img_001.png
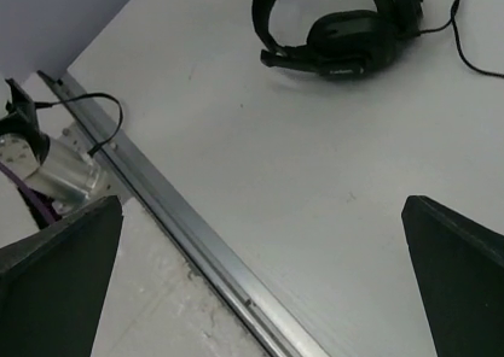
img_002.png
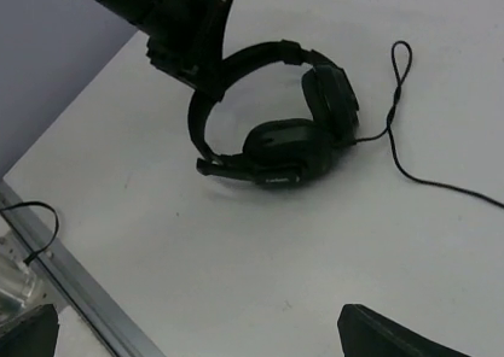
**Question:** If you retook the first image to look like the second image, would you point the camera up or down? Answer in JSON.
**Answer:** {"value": "up"}

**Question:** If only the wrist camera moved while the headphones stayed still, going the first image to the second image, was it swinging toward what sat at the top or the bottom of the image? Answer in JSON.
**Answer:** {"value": "the top"}

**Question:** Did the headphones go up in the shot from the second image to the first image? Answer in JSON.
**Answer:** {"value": "yes"}

